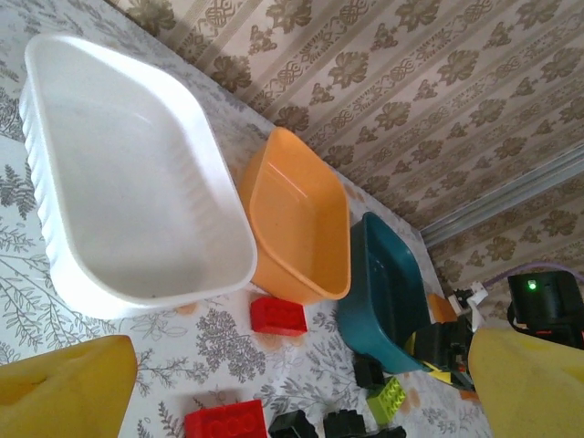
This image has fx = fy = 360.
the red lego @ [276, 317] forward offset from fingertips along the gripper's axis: 22 centimetres.
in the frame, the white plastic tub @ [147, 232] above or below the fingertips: Above.
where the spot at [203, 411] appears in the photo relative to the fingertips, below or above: Below.
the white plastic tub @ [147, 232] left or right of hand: Left.
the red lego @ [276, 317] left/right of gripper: Left.
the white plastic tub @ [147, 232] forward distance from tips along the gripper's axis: 22 centimetres.
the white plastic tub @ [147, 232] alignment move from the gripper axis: Left by 14 centimetres / down by 8 centimetres.
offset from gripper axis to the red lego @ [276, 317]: Left by 2 centimetres / down by 18 centimetres.
